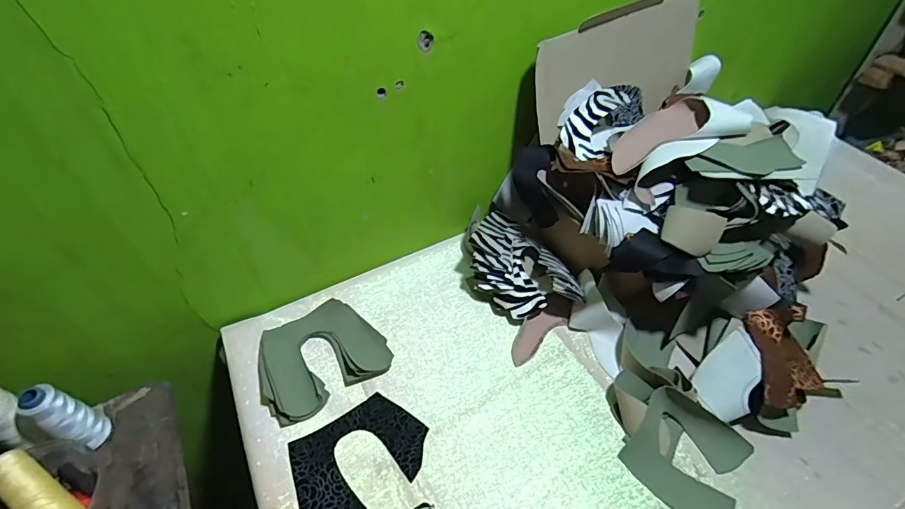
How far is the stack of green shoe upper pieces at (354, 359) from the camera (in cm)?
61.8
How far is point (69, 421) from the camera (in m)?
0.505
